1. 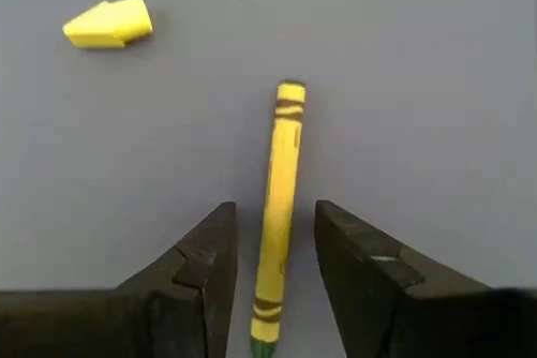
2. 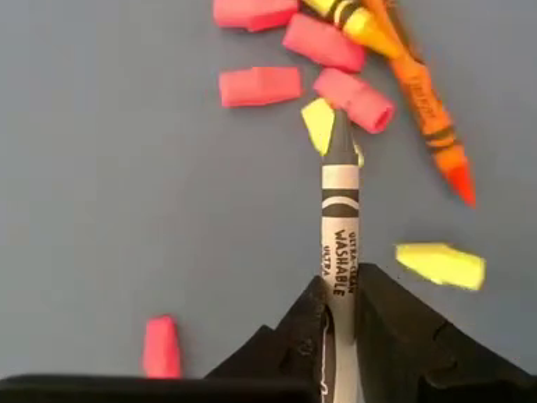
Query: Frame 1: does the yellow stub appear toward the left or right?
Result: left
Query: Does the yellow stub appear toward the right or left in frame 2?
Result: right
